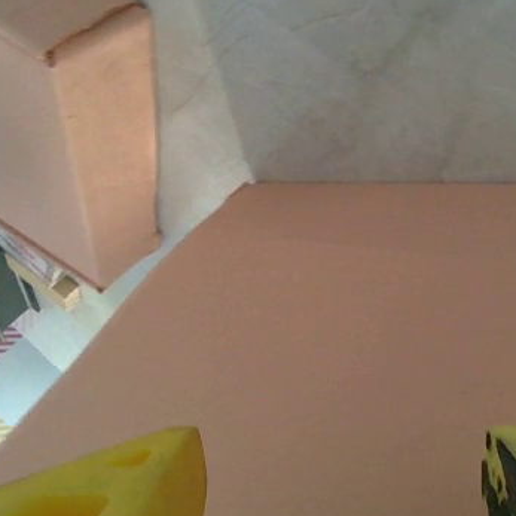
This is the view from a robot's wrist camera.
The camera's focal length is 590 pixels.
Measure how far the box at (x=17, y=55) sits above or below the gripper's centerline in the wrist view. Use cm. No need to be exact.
up by 4 cm
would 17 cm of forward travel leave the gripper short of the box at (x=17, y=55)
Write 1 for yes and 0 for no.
0
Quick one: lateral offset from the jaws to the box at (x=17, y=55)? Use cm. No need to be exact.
left by 10 cm
